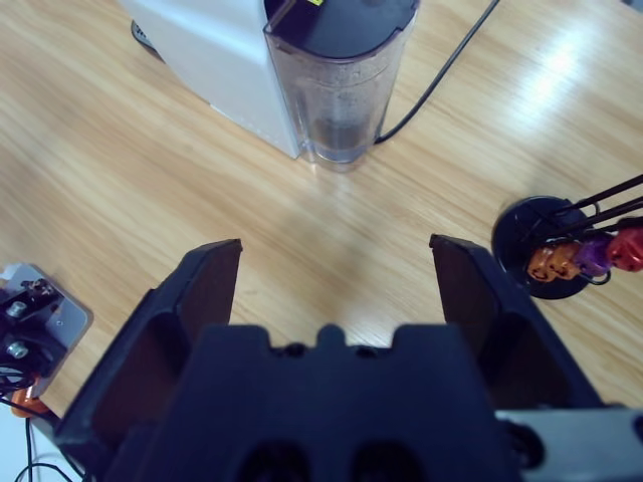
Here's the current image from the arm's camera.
ok so the capsule rack @ (572, 252) and pixel (79, 317), which one is further away from the camera in this shot
Pixel (79, 317) is the more distant one.
Q: distance between the capsule rack @ (572, 252) and the machine @ (217, 49)?
Approximately 32.5 cm.
Camera distance of pixel (523, 400)?
Maybe 7.0 cm.
Out of the machine @ (217, 49) and pixel (331, 63), which one is the farther away?
the machine @ (217, 49)
Say the depth of pixel (496, 309).
Depth: 7.4 cm.
